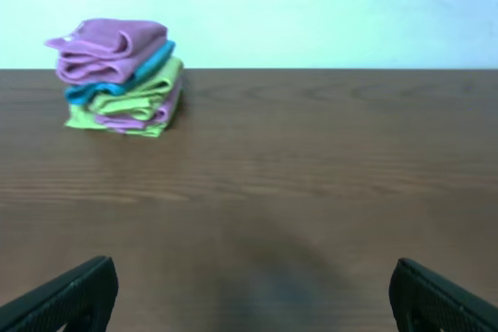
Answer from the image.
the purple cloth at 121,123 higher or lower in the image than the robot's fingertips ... higher
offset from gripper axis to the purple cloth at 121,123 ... left by 195 mm, then down by 65 mm
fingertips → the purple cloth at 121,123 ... 411 mm
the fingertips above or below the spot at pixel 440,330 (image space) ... above
